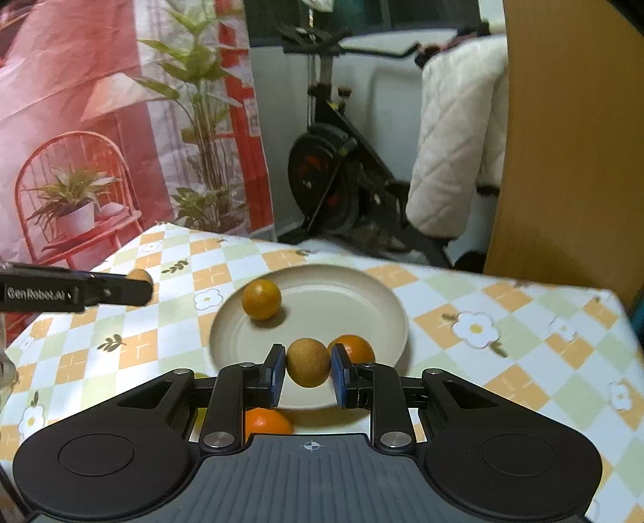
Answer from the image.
Q1. What's the length of the vector from the spot at [191, 273] to the tabletop located at [503, 374]? Measure in centimeters. Digits only.
A1. 42.9

Q2. Depth reading at the tabletop located at [503, 374]? Measure in centimeters. Digits only.
A2. 23.2

Q3. How far does the camera sit from the spot at [306, 212]? Measure in centimeters. Digits only.
A3. 143.2

Q4. Give the 3D distance separating the spot at [193, 163] and the spot at [288, 110]. Measure in centimeters. Digits only.
A4. 70.0

Q5. Roughly how far is the spot at [240, 75] from the spot at [460, 173] in the actual scene? Measure in centimeters. Digits only.
A5. 80.1

Q6. Guess how far the spot at [110, 89] is from the lens. Measure in centimeters. Digits only.
A6. 61.4

Q7. Please tell me the depth of the spot at [193, 163] as seen from the camera. Measure in centimeters. Digits only.
A7. 91.6

Q8. What's nearer the camera in this picture, the spot at [460, 173] or the spot at [191, 273]?
A8. spot at [191, 273]

